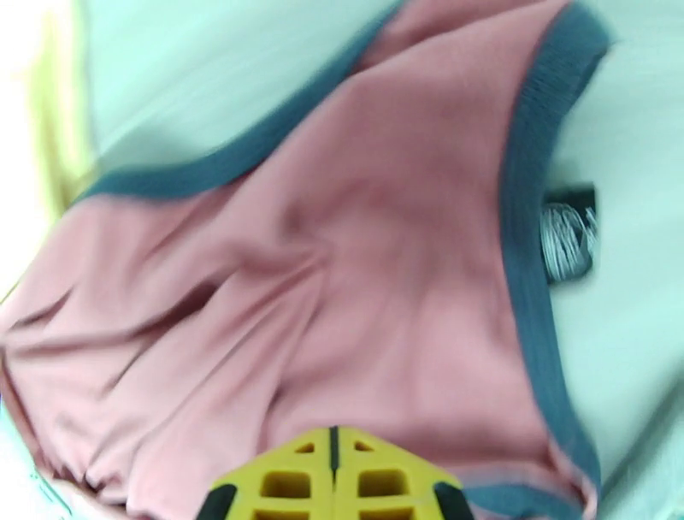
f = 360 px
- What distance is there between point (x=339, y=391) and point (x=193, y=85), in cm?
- 15.7 cm
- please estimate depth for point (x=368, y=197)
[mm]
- 134 mm
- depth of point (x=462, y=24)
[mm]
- 111 mm
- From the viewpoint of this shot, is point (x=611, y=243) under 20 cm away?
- yep
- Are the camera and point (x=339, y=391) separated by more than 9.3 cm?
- yep
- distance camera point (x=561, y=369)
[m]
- 0.127 m
